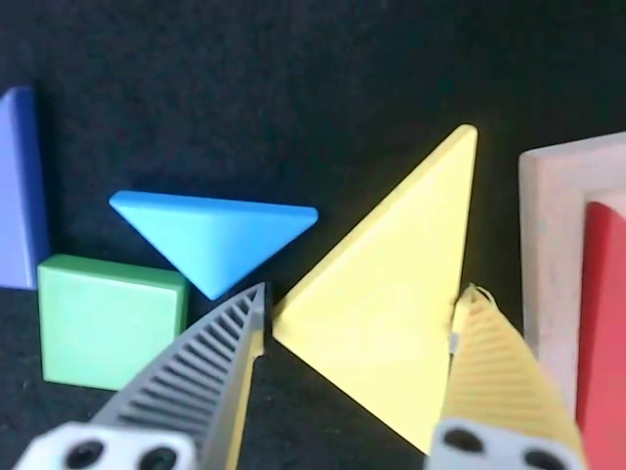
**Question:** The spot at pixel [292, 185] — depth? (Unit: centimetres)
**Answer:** 10.2

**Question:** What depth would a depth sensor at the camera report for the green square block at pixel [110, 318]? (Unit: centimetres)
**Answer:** 10.6

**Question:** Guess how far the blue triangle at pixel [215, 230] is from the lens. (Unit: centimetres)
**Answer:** 9.9

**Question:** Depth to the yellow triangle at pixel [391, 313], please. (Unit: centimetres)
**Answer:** 10.9

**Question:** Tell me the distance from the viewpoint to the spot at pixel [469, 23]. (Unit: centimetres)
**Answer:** 8.9

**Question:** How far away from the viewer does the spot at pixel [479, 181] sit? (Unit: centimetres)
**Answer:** 10.1

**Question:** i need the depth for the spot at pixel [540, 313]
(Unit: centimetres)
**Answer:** 10.6

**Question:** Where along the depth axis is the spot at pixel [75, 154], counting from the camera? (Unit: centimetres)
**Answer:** 10.0

